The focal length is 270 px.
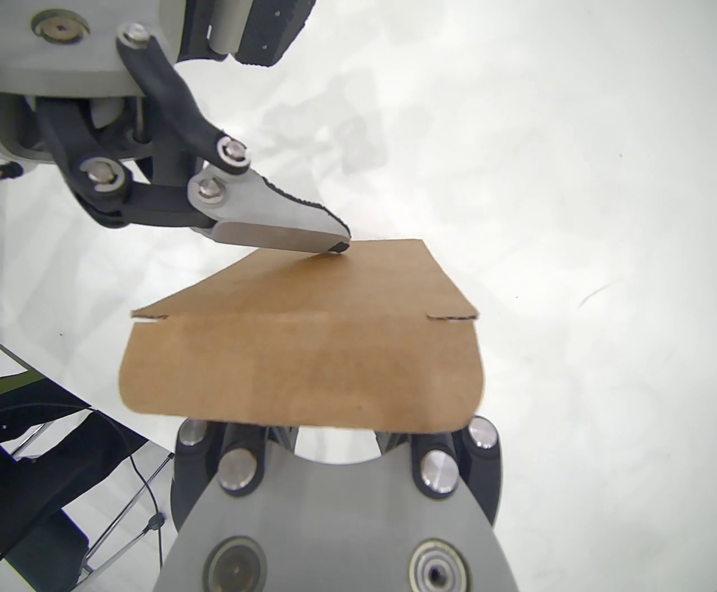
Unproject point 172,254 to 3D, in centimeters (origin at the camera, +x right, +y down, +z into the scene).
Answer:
(-15.5, -2.8, 24.1)

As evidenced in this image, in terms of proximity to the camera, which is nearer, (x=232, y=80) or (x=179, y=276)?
(x=232, y=80)

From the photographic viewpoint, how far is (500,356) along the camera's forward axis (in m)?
0.204

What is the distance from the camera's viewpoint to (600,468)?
0.202m

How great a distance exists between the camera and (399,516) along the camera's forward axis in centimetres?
4.9

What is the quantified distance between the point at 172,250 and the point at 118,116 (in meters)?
0.193

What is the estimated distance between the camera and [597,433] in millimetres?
199

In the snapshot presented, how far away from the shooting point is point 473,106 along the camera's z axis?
181mm

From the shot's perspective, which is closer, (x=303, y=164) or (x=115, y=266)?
(x=303, y=164)

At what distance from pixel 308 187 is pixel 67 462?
0.807 meters

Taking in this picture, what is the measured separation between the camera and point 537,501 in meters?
0.216

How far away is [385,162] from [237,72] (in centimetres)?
14.0

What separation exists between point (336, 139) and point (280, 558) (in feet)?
0.730

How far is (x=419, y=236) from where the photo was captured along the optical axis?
0.201m

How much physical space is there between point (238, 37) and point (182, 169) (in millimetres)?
91

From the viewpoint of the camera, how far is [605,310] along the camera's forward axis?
185 mm

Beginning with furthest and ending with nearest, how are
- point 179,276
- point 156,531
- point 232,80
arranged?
point 156,531 → point 179,276 → point 232,80

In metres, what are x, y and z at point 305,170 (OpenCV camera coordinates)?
(-0.031, -0.089, 0.209)

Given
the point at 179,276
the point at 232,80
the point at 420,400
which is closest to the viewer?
the point at 420,400

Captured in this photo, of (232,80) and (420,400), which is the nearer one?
(420,400)

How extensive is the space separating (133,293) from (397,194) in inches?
10.21

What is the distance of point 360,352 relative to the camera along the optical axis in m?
0.057

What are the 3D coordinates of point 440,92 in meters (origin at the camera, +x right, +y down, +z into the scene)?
(0.068, -0.138, 0.183)
